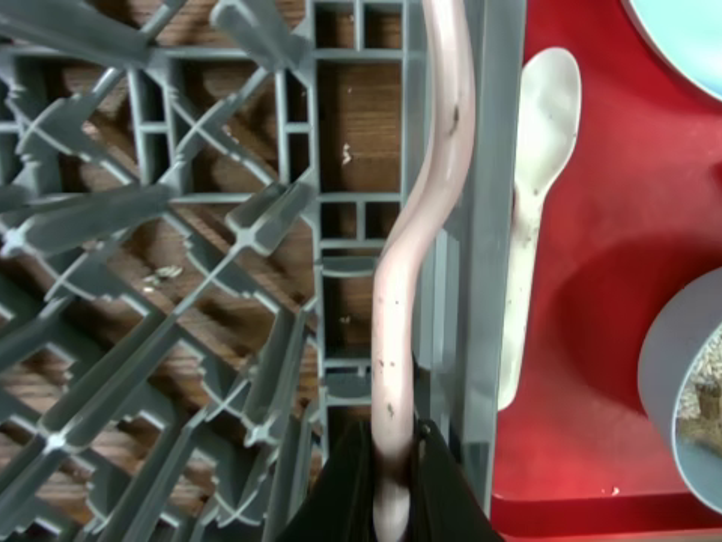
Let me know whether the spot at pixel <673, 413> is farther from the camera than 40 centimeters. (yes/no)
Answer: no
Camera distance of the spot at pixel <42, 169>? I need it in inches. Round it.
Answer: 8 inches
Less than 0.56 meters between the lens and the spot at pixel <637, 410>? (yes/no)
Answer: yes
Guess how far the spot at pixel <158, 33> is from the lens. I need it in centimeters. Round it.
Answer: 17 centimeters
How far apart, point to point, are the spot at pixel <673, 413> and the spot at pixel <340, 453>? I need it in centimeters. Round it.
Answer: 17 centimeters
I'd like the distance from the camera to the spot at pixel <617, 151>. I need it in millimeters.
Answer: 204 millimeters
